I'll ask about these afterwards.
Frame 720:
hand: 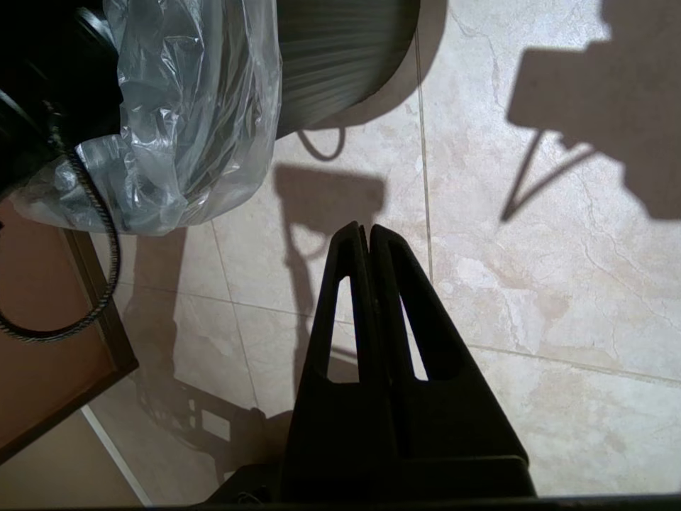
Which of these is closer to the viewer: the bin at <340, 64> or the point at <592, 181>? the bin at <340, 64>
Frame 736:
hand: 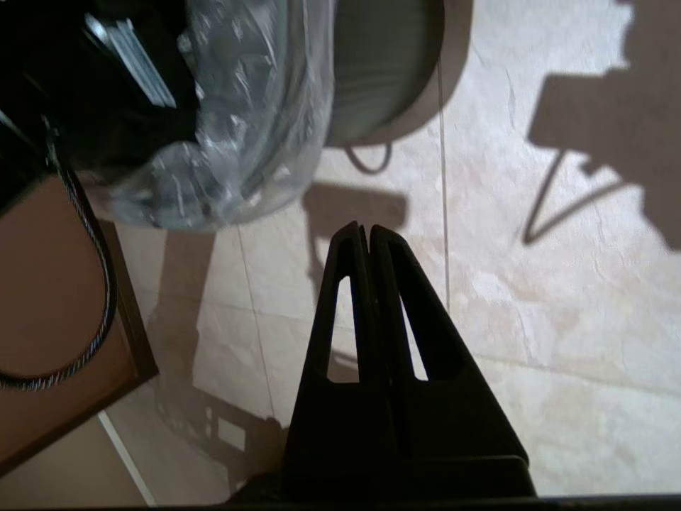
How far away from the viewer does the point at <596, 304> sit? 43.8 cm
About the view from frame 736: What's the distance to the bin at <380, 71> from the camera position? 34.1 cm
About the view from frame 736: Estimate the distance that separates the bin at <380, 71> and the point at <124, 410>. 103.8 cm
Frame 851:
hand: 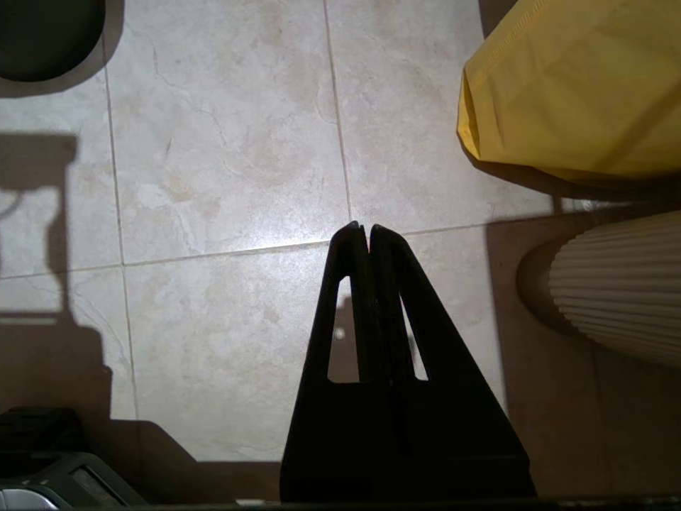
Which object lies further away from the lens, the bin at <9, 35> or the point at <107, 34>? the point at <107, 34>
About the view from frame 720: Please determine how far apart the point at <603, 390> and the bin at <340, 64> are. 39.0 cm
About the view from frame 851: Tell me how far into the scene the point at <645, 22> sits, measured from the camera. 32.5 cm
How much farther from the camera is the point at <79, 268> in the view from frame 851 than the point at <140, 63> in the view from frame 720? 41.8 cm
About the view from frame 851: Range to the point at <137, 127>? 60.6 cm
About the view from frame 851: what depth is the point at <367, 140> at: 61.4 cm
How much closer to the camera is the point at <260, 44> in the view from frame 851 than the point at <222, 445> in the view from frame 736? 27.2 cm
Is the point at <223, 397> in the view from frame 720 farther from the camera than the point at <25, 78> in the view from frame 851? yes
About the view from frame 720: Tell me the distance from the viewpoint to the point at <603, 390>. 44.6 cm
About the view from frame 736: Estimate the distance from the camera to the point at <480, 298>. 49.8 cm
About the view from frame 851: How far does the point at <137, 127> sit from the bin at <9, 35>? 16.1 cm
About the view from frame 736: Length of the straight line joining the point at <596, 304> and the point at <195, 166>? 38.6 cm
